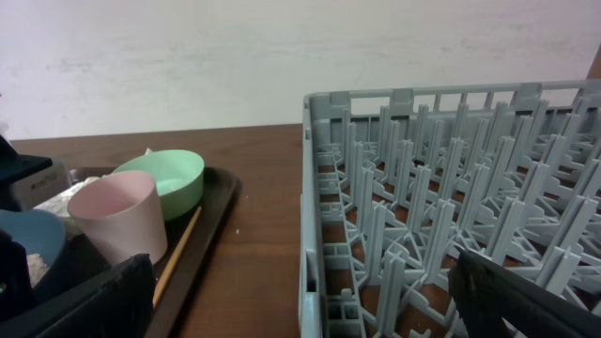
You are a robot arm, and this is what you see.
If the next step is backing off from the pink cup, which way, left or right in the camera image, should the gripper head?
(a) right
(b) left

(a) right

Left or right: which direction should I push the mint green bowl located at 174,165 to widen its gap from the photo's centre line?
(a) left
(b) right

(a) left

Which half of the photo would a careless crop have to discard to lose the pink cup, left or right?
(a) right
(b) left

(b) left

